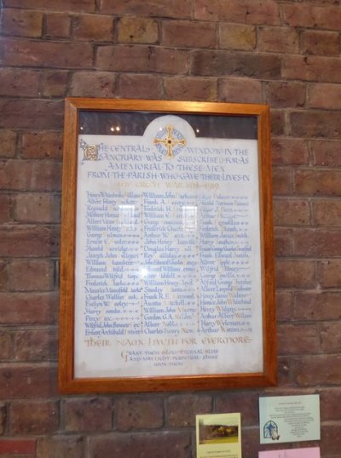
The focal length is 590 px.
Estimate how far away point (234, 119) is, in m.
1.444
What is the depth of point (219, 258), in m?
1.410
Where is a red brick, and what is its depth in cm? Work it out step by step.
Location: (141, 59)
Endpoints: (97, 56), (187, 61)
Apparent size = √((187 - 97)² + (61 - 56)²) = 90 px
Real size ≈ 22.0 cm
Distance = focal length · real size / apparent size = 590 · 22.0 / 90 = 144.2 cm
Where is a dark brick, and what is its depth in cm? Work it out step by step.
Location: (235, 64)
Endpoints: (193, 62), (280, 66)
Apparent size = √((280 - 193)² + (66 - 62)²) = 87 px
Real size ≈ 21.6 cm
Distance = focal length · real size / apparent size = 590 · 21.6 / 87 = 146.5 cm
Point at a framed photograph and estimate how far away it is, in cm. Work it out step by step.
Location: (166, 246)
Endpoints: (164, 100), (166, 389)
Apparent size = √((166 - 164)² + (389 - 100)²) = 289 px
Real size ≈ 68.0 cm
Distance = focal length · real size / apparent size = 590 · 68.0 / 289 = 138.8 cm
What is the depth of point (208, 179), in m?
1.427
